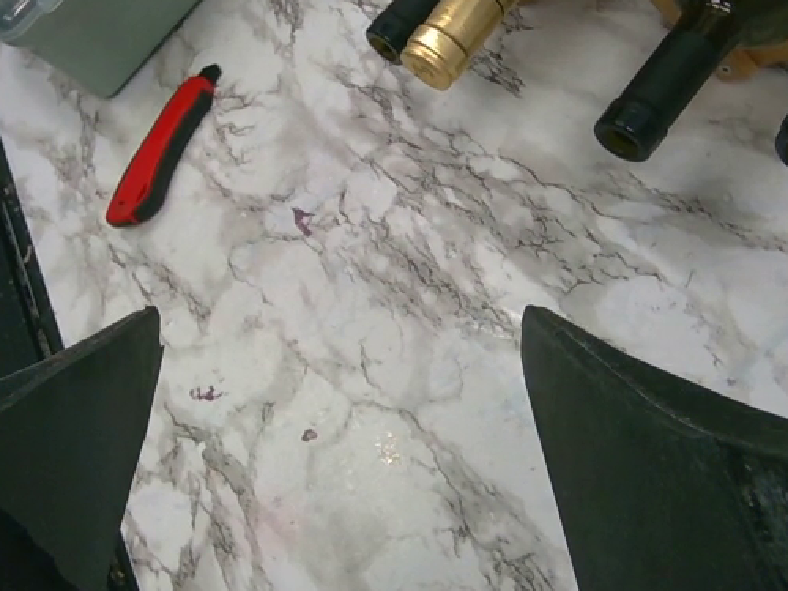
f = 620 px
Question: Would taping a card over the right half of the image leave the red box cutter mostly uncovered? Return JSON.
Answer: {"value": "yes"}

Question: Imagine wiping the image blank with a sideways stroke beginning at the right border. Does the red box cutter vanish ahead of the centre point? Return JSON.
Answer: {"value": "no"}

